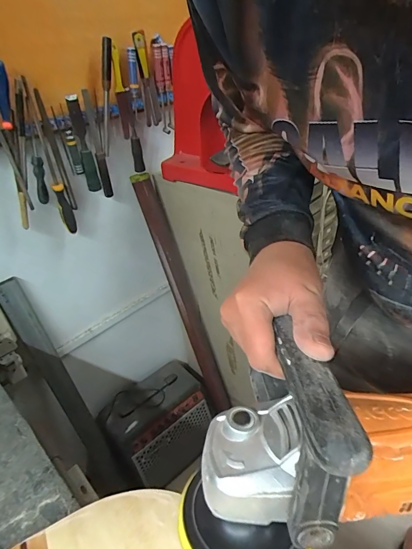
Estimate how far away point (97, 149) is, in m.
0.739
